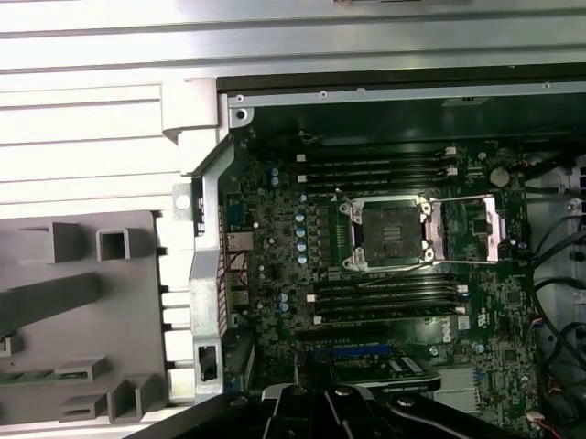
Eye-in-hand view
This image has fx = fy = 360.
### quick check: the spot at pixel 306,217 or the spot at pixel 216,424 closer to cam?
the spot at pixel 216,424

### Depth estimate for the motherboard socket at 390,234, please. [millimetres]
about 362mm

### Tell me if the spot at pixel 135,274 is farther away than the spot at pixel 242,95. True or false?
true

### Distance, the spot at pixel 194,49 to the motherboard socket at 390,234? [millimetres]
about 283mm

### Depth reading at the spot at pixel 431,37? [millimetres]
about 389mm

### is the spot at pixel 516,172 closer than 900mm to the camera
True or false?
true

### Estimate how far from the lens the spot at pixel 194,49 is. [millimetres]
about 384mm

